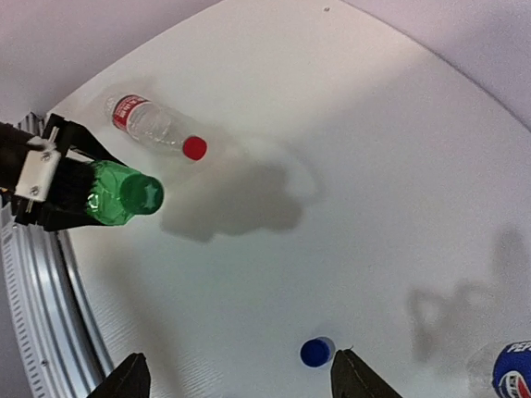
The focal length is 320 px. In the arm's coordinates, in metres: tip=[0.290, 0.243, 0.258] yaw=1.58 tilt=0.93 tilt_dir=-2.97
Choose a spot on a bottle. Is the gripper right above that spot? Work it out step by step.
Bottle: at (116, 198)
Going straight down, the gripper lands at: (290, 360)
Error right in the image ≈ -0.118 m
Error up in the image ≈ 0.125 m
Image right, in the arm's axes = (cos(yaw), sin(yaw)) = (cos(1.58), sin(1.58)) = (-0.009, 1.000)
Image up, in the arm's axes = (-sin(yaw), cos(yaw)) = (-1.000, -0.009)
Move = error right × image right + error up × image up = -0.118 × (-0.009, 1.000) + 0.125 × (-1.000, -0.009) = (-0.124, -0.119) m
Target = tip + move = (0.290, 0.243) + (-0.124, -0.119) = (0.166, 0.124) m
Length of the move = √((-0.124)² + (-0.119)²) = 0.172 m
Lined up (within 0.02 m)? 0.172 ≥ 0.02, so no
